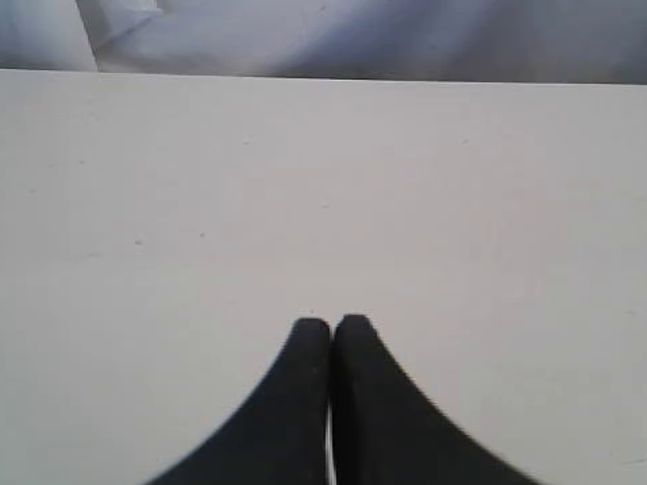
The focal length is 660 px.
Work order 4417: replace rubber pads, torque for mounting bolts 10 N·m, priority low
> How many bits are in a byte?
Eight bits
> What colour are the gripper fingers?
The gripper fingers are black.
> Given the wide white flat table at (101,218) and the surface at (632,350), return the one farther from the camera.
Checking the wide white flat table at (101,218) against the surface at (632,350), the farther from the camera turns out to be the wide white flat table at (101,218).
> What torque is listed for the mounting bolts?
The listed torque is 10 N·m.
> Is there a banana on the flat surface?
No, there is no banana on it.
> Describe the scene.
A pale, flat surface with a few small specks and marks fills most of the view. Two dark gripper fingers reach in from the bottom, close together. Beyond the far edge is a blurry grey-blue background.
